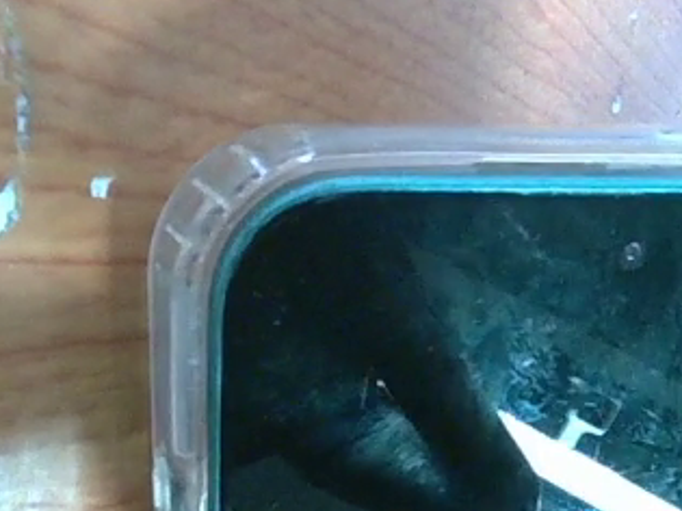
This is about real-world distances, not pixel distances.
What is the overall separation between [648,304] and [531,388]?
0.052 feet

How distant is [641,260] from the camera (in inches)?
3.45

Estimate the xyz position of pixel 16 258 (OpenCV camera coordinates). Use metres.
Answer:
(-0.026, 0.000, 0.069)

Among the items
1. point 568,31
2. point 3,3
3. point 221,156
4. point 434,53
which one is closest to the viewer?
point 3,3

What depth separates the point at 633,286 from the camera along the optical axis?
0.291 ft

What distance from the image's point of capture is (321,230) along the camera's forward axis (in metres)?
0.073

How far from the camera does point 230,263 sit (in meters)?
0.072

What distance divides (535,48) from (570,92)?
0.021 meters

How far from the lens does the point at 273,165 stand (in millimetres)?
79

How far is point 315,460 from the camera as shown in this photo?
8.1 cm

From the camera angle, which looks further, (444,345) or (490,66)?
(490,66)

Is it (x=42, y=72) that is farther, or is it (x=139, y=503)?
(x=139, y=503)

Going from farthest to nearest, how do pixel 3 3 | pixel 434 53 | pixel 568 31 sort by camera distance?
pixel 568 31 > pixel 434 53 > pixel 3 3

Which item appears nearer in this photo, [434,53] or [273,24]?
[273,24]

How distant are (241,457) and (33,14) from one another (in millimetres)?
41

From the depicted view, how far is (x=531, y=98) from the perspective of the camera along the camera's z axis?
0.146 m

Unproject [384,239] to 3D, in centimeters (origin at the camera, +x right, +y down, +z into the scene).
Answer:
(0.4, -0.1, 7.6)

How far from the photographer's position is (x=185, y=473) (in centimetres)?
8.0

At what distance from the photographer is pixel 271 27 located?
0.088 m

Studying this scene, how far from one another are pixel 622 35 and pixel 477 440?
0.381 feet

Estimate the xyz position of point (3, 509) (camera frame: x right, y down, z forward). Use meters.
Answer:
(-0.030, 0.022, 0.074)

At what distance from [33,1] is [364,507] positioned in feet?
0.179

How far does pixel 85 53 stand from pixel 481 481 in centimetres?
5.7
